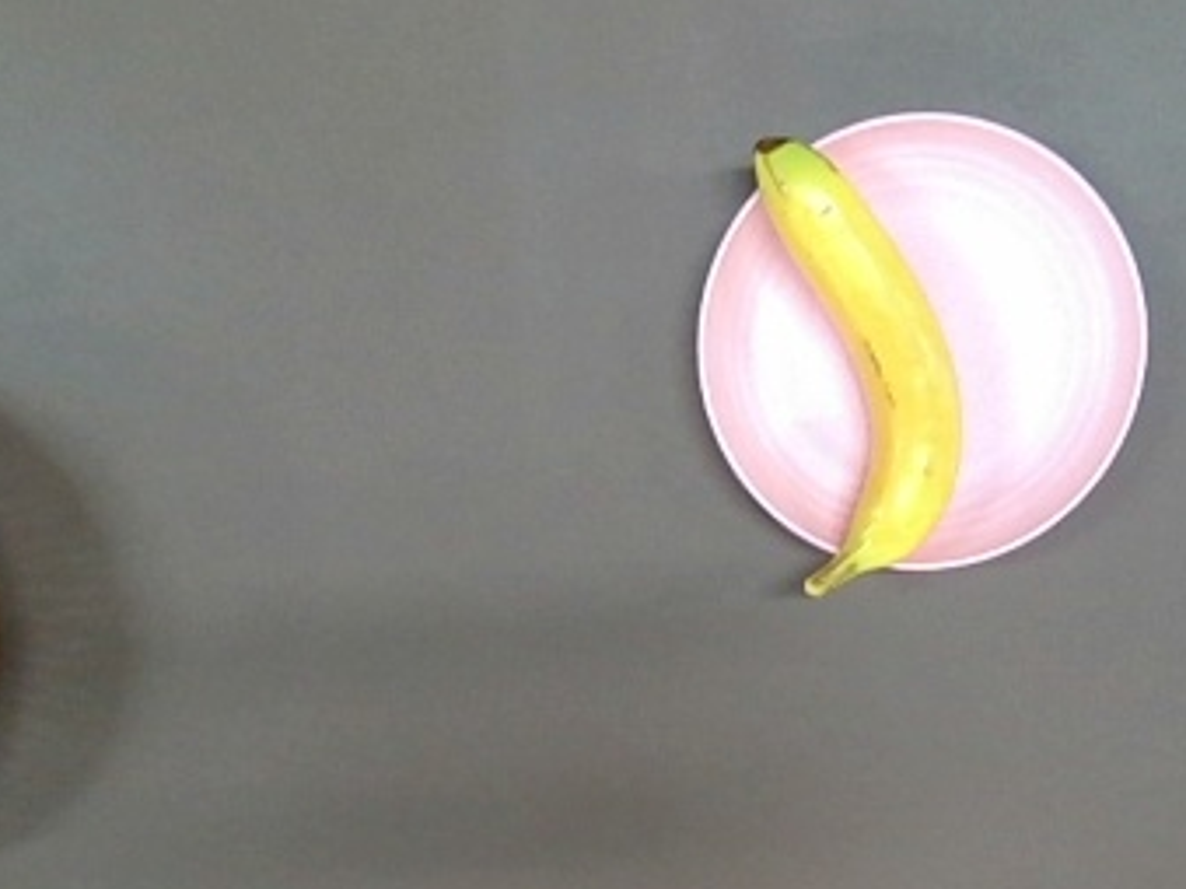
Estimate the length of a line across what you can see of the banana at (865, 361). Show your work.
Real size ~ 16.6 cm
Edges: (842, 171), (891, 564)
Size in pixels = sqrt((891 - 842)**2 + (564 - 171)**2) = 396 px
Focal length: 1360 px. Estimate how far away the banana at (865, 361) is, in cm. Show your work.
Depth = focal length * real size / size in pixels = 1360 * 16.6 / 396 = 57.0 cm
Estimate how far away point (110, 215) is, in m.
0.616
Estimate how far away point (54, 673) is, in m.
0.661
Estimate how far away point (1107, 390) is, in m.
0.606
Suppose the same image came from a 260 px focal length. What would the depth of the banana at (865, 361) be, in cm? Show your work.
Depth = focal length * real size / size in pixels = 260 * 16.6 / 396 = 10.9 cm
